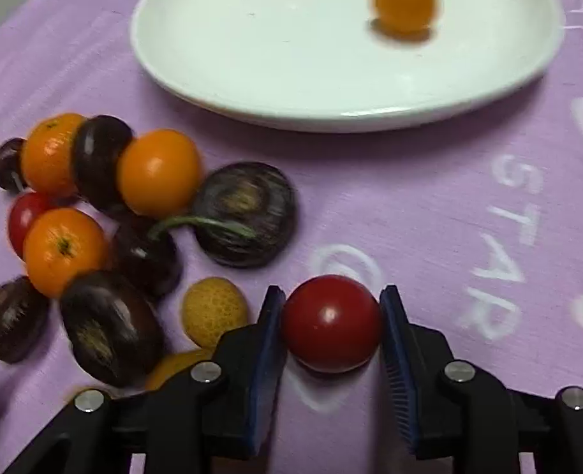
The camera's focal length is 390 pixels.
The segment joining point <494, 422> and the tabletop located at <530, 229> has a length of 10.1 cm.
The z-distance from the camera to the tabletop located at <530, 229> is 13.5 cm.
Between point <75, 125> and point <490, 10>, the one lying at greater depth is point <490, 10>.
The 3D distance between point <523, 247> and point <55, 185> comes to 20.3 cm.
